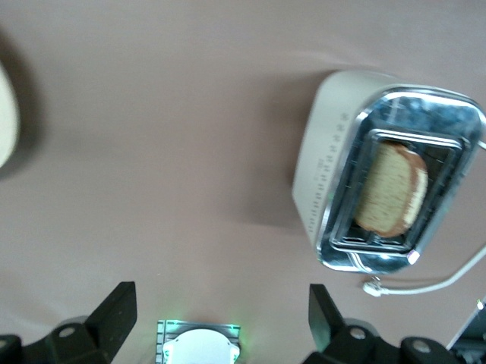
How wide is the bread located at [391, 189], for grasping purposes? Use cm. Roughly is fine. About 7 centimetres
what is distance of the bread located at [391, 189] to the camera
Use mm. About 321 millimetres
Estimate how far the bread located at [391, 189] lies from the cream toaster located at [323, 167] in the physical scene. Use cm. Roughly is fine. About 9 centimetres
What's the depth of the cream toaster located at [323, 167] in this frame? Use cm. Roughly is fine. About 38 centimetres
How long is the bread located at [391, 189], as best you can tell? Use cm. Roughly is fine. About 10 centimetres
